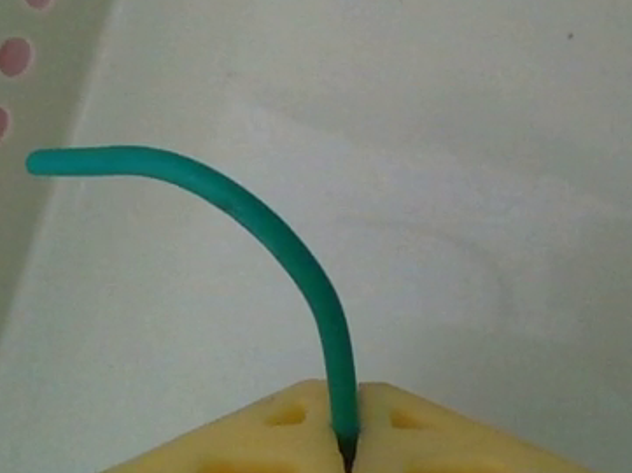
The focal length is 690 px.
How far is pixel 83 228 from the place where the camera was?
157 mm

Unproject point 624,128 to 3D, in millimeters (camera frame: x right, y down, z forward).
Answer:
(53, -19, 115)

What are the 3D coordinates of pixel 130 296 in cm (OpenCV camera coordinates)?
(-4.0, 1.3, 15.1)

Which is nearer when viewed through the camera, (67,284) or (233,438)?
(233,438)

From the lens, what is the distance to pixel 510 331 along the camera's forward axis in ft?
0.403

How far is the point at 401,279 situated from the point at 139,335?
0.059 m

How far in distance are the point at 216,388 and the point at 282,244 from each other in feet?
0.255

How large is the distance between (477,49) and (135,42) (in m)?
0.075

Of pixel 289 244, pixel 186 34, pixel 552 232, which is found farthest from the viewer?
pixel 186 34

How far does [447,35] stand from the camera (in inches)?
4.97

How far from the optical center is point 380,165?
0.430ft

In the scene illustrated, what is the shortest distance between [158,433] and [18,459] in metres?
0.036

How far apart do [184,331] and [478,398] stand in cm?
6.1

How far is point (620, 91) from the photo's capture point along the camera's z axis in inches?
4.55

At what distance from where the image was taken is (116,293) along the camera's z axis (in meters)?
0.153

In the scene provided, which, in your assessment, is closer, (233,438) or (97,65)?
(233,438)

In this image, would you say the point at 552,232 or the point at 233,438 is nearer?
the point at 233,438

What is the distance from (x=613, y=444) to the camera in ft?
0.384

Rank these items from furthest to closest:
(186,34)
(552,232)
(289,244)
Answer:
(186,34), (552,232), (289,244)

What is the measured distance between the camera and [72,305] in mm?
157

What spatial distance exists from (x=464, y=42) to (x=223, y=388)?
0.273 feet

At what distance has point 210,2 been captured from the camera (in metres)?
0.145

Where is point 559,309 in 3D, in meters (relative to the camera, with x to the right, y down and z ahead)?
(0.042, 0.013, 0.120)
